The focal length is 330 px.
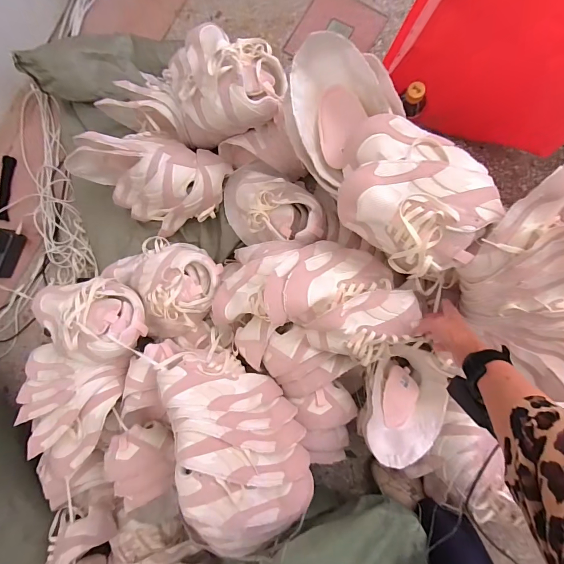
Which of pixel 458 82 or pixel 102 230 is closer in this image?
pixel 458 82

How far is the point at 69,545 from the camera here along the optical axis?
2.205ft

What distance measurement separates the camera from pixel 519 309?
482mm

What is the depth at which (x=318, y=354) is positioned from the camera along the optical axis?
59.3 cm

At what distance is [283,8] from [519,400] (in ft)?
3.213

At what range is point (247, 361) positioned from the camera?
637mm

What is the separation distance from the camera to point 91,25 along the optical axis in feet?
2.897

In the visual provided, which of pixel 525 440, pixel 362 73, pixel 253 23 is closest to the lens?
pixel 525 440

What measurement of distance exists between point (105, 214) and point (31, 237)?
10.69 inches

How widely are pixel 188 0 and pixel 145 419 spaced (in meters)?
1.073

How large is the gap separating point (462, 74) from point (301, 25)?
1.483ft

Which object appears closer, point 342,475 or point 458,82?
point 458,82

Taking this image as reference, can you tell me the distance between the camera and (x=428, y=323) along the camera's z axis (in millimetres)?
506

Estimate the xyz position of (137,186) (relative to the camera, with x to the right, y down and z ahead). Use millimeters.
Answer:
(-322, -212, 733)

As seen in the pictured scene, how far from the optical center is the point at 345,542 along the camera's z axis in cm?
45.7

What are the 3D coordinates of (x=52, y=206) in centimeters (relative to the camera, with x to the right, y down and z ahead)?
(-62.9, -20.6, 90.0)

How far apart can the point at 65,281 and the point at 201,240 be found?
1.416 ft

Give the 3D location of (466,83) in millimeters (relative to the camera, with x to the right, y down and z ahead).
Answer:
(333, -359, 592)

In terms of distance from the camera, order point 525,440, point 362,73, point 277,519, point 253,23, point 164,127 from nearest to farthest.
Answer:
point 525,440, point 362,73, point 277,519, point 164,127, point 253,23

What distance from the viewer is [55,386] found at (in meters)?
0.648

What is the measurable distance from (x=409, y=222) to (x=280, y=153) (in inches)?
14.32

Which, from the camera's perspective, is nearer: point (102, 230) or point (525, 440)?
point (525, 440)

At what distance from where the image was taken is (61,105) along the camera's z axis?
88.1cm
